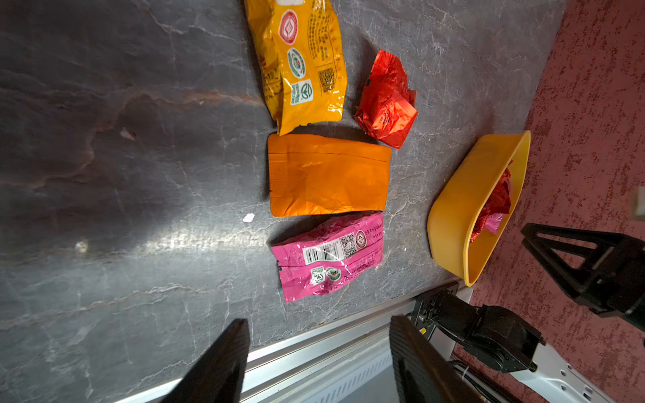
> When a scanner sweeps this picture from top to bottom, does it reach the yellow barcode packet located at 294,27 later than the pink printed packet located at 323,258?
No
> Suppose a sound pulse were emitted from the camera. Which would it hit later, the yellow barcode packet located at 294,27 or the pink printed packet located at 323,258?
The pink printed packet
